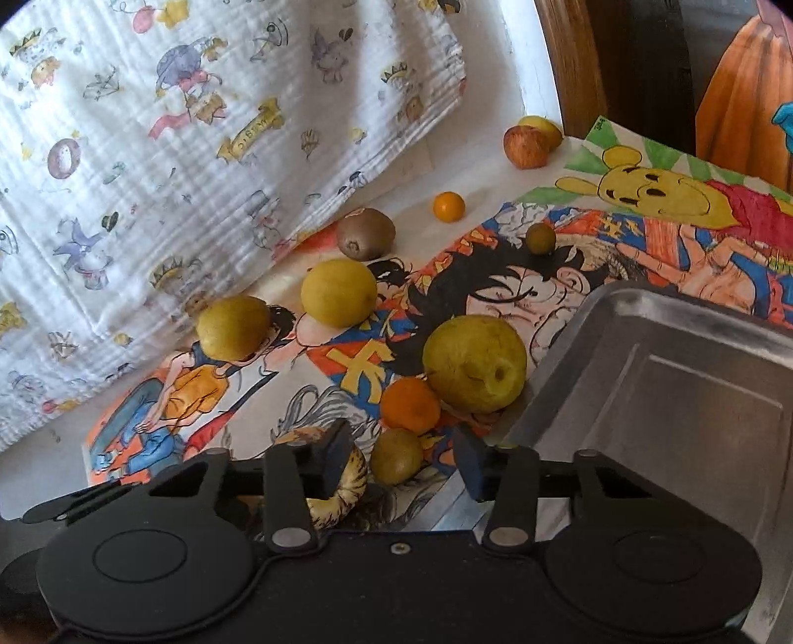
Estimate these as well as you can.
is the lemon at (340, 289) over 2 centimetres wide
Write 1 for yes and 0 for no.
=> 1
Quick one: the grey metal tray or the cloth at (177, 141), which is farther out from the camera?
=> The more distant is the cloth.
